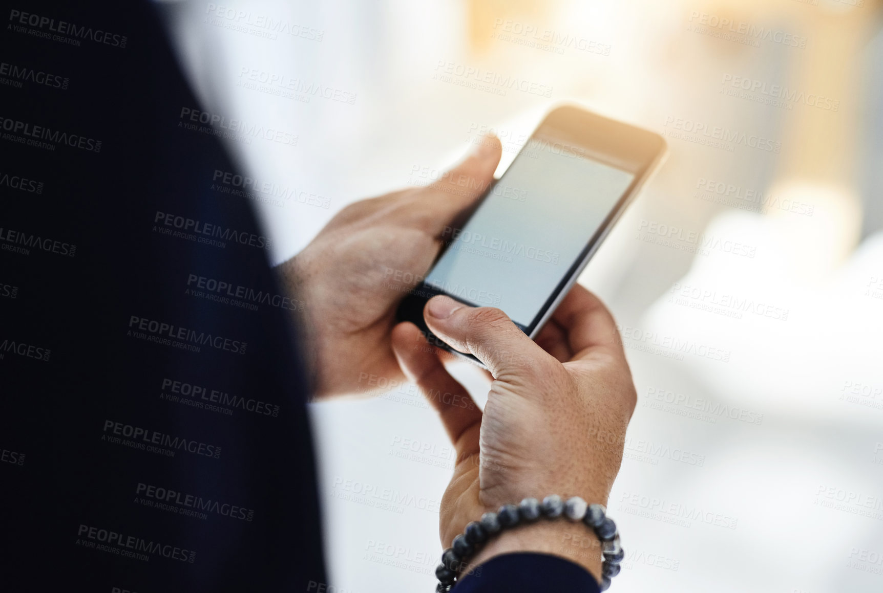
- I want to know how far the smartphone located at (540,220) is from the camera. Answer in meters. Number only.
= 0.28
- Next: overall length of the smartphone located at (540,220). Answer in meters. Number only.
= 0.13
